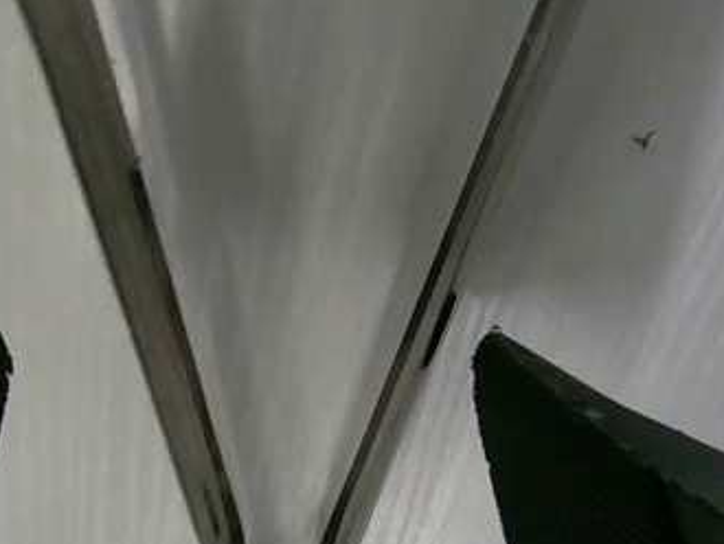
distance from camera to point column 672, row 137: 146 mm
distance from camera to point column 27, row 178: 158 mm
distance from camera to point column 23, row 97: 150 mm
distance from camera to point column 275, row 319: 168 mm
